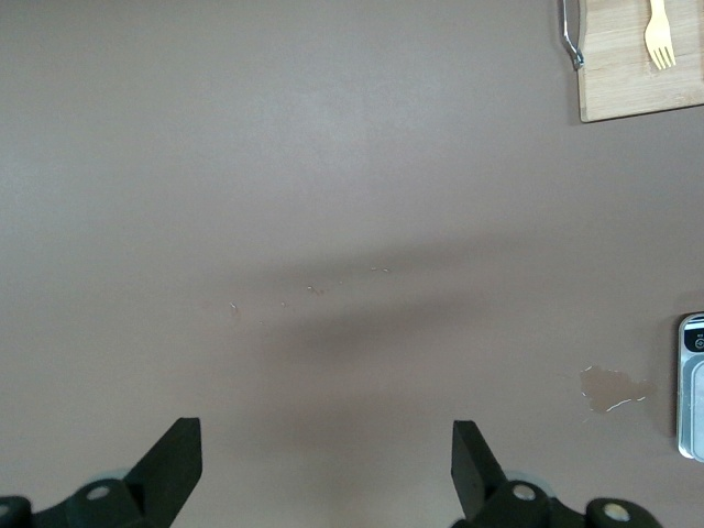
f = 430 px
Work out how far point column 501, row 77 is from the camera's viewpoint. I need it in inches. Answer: About 19.1 inches
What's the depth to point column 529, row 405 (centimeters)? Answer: About 57.3 centimeters
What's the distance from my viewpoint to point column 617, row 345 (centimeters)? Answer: About 55.4 centimeters
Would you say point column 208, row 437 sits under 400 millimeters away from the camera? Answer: No
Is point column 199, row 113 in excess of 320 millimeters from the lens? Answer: Yes
